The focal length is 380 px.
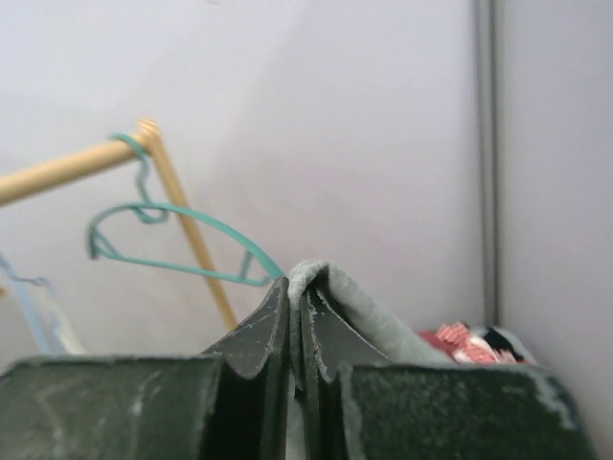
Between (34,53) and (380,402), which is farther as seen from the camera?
(34,53)

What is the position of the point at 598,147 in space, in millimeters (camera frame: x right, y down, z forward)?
(317, -94, 403)

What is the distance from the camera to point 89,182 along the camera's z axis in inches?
26.17

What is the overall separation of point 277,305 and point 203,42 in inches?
22.32

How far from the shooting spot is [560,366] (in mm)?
567

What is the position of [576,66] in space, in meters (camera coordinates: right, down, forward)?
(0.299, -0.185, 0.411)

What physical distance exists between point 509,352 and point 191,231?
0.514m

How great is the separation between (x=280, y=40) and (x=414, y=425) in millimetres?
618

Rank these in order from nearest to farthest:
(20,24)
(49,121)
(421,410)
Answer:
(421,410)
(20,24)
(49,121)

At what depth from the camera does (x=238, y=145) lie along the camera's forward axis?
0.638m

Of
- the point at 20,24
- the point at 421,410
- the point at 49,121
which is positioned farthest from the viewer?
the point at 49,121

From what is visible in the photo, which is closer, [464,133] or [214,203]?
[464,133]

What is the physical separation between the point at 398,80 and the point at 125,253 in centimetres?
59.1

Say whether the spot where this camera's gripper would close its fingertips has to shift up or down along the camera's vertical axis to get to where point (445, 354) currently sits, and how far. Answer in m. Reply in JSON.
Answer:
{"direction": "down", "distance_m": 0.174}

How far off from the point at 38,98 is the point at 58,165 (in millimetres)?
297

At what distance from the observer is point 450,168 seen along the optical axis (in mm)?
659

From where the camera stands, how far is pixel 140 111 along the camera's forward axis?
23.98 inches

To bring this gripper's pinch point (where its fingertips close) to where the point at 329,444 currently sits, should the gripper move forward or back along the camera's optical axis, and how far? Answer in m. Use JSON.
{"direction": "back", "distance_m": 0.103}

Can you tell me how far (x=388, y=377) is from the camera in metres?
0.033

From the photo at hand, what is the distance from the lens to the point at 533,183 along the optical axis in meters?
0.538

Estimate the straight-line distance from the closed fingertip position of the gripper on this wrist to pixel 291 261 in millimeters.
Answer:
597

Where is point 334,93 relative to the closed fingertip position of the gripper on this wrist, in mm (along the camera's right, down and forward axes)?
(49, -244, 452)

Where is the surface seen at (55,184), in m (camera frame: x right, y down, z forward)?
(-0.271, -0.053, 0.400)

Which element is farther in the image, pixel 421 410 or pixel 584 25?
pixel 584 25

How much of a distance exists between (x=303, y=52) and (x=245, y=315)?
1.718 ft

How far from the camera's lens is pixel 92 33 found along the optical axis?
554 mm

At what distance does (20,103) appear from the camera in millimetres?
598
